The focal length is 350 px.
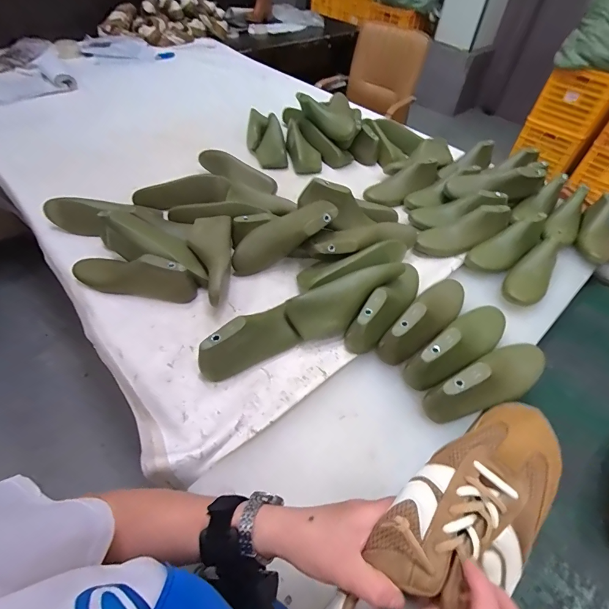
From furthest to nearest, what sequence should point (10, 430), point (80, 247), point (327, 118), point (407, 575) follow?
point (10, 430) → point (327, 118) → point (80, 247) → point (407, 575)

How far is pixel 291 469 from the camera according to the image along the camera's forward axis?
59.3 cm

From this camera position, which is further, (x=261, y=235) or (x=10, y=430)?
(x=10, y=430)

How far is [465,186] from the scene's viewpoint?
0.996 m

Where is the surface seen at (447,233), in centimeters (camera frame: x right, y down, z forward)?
(37.8, -18.8, 91.8)

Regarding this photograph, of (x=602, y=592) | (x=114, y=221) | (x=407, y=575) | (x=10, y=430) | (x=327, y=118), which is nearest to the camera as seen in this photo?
(x=407, y=575)

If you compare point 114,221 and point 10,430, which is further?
point 10,430

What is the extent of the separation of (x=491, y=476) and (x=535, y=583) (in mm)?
411

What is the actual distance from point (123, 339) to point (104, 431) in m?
1.139

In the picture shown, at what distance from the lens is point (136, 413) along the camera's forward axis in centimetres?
64.6

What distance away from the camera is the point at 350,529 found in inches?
10.79

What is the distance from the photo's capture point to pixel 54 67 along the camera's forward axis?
1.608 m

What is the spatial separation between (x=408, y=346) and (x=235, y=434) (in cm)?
36.0

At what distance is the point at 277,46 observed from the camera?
7.574ft

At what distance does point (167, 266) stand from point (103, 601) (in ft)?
2.034

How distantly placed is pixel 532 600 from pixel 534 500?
39.5 centimetres

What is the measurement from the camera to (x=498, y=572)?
0.905 feet

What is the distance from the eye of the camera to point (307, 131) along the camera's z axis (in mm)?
1153

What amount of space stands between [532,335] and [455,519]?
650 mm

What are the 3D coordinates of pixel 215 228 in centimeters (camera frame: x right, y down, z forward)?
(-21.8, -18.6, 85.2)

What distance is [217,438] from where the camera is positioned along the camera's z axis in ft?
1.890

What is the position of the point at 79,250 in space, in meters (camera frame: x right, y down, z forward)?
(-0.553, -0.133, 0.855)

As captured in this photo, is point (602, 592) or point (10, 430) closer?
point (602, 592)
